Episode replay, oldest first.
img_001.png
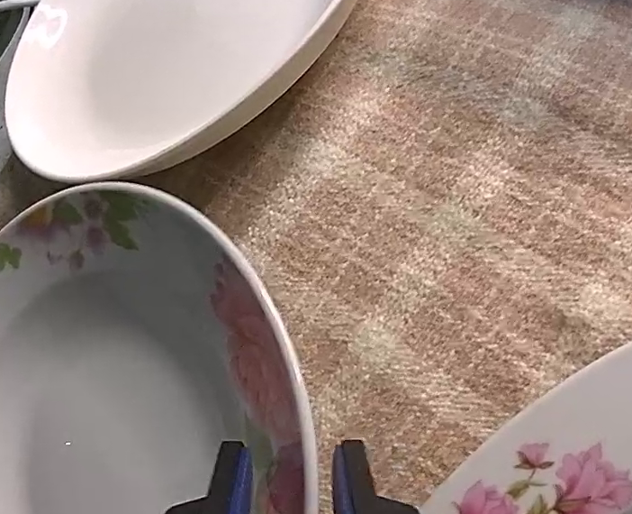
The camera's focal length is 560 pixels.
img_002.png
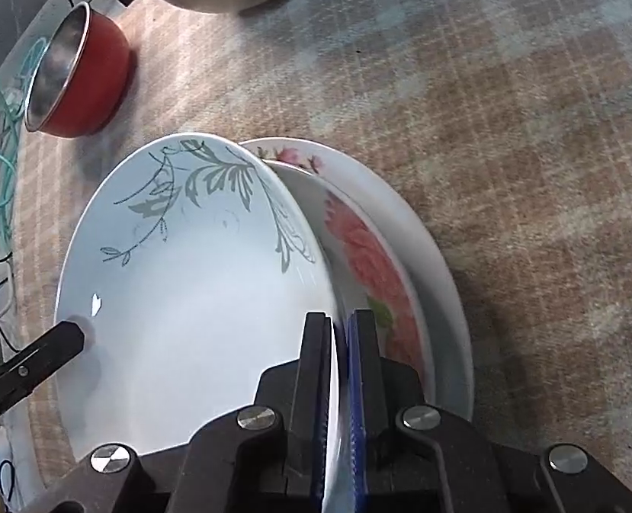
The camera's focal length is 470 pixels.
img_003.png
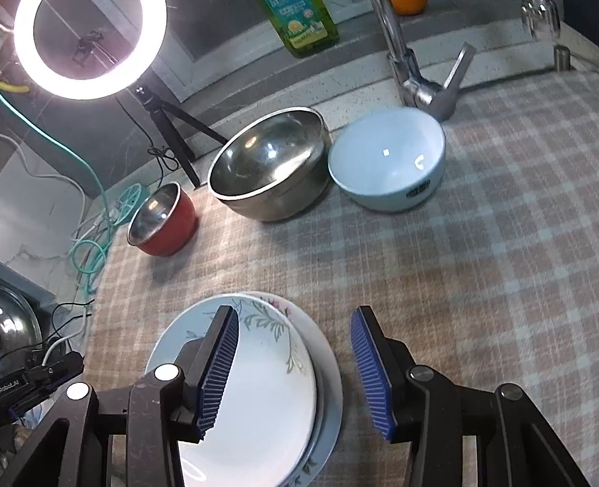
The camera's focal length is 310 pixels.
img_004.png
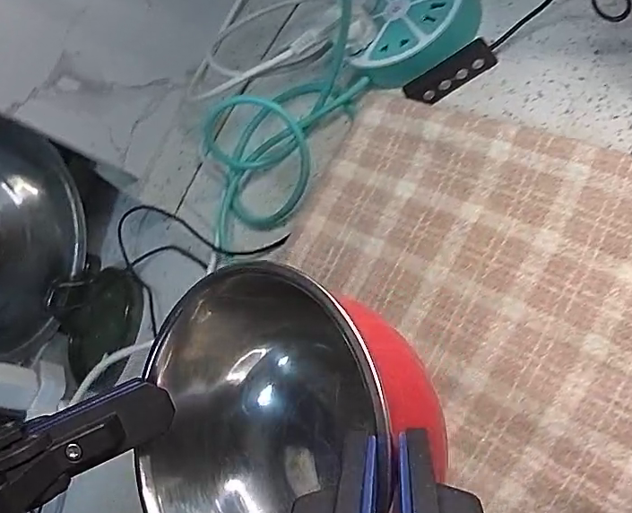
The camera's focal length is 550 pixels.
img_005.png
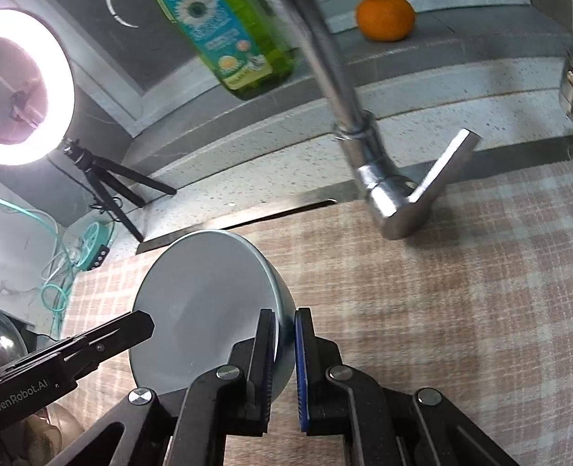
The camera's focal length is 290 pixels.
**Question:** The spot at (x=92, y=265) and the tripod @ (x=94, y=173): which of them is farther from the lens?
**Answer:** The spot at (x=92, y=265)

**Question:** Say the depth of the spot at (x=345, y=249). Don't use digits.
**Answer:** Twenty-three centimetres

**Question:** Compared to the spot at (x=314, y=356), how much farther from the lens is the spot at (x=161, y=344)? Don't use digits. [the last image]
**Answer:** Seven centimetres

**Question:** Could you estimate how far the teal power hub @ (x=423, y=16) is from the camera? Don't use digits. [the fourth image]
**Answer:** Thirty-eight centimetres

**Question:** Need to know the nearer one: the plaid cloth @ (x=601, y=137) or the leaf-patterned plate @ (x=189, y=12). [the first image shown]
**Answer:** The plaid cloth

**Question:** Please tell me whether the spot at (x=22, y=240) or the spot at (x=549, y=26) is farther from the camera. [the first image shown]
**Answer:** The spot at (x=22, y=240)

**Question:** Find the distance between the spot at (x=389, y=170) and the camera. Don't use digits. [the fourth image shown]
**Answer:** Thirty-four centimetres

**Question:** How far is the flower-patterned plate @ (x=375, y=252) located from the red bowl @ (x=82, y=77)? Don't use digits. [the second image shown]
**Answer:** Twenty-six centimetres

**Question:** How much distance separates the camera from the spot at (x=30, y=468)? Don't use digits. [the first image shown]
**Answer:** Seventeen centimetres

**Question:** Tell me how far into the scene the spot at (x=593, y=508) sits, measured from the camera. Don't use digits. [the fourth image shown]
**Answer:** Twenty centimetres

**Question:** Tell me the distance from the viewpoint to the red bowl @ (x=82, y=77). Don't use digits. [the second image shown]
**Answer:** Twenty-eight centimetres

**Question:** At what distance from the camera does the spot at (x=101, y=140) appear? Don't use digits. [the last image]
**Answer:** Forty-five centimetres

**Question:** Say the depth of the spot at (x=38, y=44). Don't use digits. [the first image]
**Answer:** Twenty-three centimetres

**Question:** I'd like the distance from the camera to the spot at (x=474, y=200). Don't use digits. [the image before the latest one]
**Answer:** Thirty centimetres

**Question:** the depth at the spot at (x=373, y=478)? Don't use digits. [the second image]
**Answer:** Seven centimetres

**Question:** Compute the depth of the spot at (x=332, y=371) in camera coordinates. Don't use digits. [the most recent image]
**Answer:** Eight centimetres

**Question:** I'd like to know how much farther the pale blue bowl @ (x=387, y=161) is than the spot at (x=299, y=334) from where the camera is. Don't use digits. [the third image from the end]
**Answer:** Seven centimetres

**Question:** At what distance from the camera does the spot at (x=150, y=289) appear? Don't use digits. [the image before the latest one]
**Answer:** Fifty-three centimetres

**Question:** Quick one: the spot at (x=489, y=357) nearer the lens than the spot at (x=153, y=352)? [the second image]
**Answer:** Yes

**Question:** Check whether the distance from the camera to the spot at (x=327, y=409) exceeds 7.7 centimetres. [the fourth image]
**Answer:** Yes

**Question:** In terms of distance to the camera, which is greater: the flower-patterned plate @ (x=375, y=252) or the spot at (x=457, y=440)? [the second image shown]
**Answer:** The flower-patterned plate @ (x=375, y=252)

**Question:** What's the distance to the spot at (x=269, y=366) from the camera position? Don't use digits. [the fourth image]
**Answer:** Nineteen centimetres

